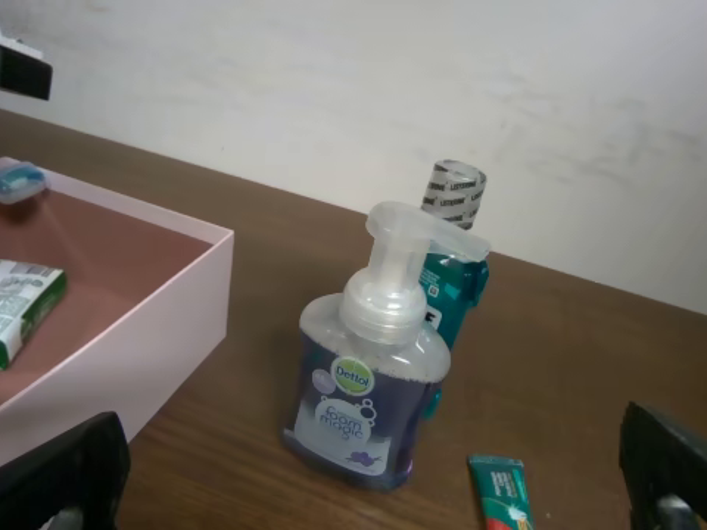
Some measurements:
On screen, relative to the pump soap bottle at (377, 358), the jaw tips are lower.
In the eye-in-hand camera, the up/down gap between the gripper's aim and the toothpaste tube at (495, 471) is 0.17 m down.
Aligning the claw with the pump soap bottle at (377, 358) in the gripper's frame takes 0.01 m right and 0.07 m down.
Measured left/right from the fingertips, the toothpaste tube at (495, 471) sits 0.09 m right.
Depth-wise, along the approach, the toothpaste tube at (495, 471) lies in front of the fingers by 0.15 m.
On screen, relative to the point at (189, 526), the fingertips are higher.
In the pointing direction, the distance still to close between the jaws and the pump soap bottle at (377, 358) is 0.12 m.
